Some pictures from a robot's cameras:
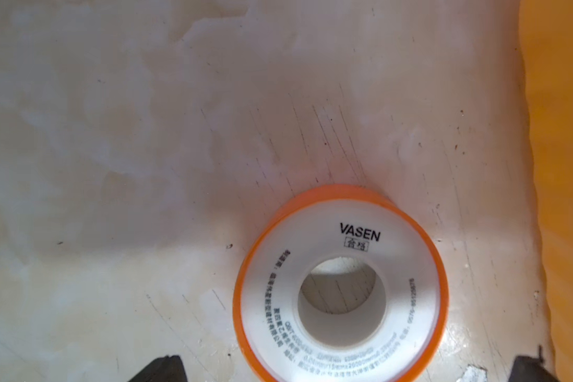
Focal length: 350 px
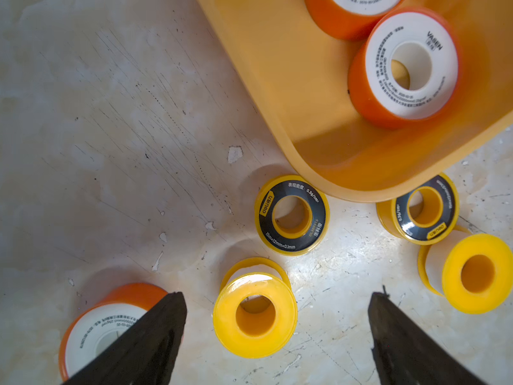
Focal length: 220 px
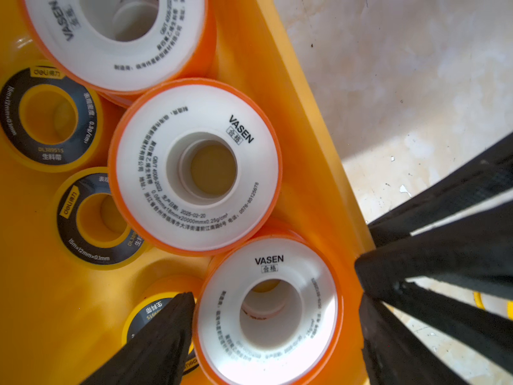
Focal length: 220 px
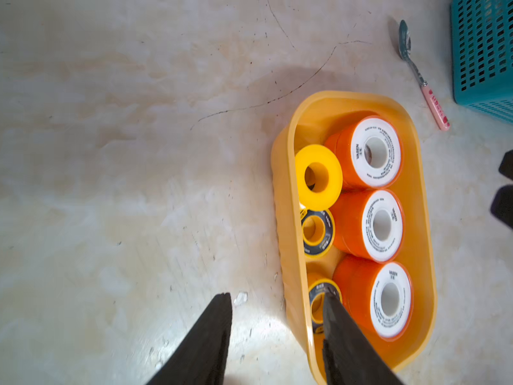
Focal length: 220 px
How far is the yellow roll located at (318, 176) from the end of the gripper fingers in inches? 5.5 in
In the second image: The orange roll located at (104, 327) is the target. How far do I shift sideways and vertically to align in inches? left 4.2 in, down 2.0 in
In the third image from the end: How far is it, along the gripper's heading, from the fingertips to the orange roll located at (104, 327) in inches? 0.9 in
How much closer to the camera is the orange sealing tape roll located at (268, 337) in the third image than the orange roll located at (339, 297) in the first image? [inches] 1.5 in
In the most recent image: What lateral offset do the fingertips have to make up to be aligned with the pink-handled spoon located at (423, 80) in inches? right 9.4 in
